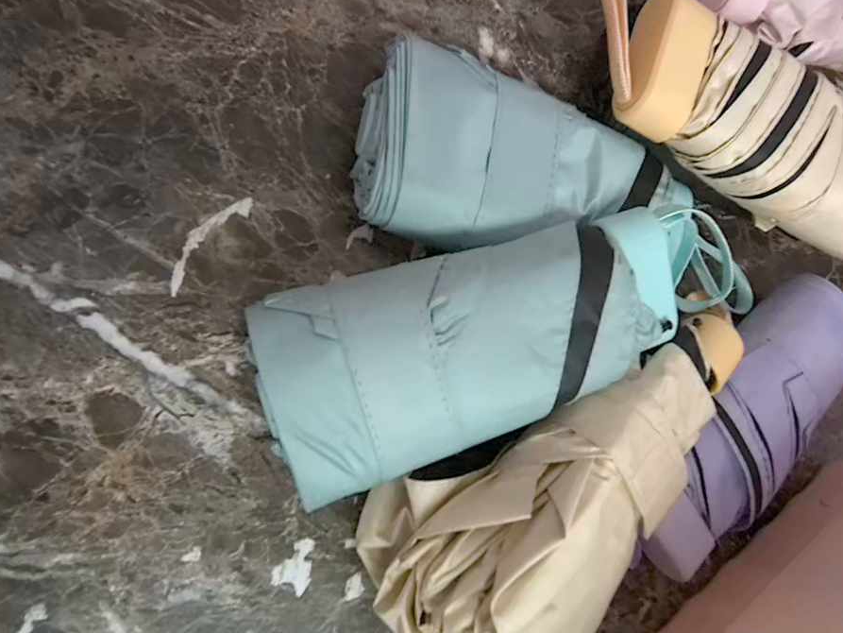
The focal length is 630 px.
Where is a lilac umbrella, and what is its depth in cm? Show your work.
Location: (801, 333)
Edge pixels: (660, 570), (834, 284)
Span in the image = √((834 − 660)² + (570 − 284)²) = 335 px
Real span ≈ 16.2 cm
Distance = focal length × real span ÷ span in the image = 630 × 16.2 ÷ 335 = 30.5 cm
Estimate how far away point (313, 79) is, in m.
0.248
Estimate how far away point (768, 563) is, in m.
0.314
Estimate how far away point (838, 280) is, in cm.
39.0
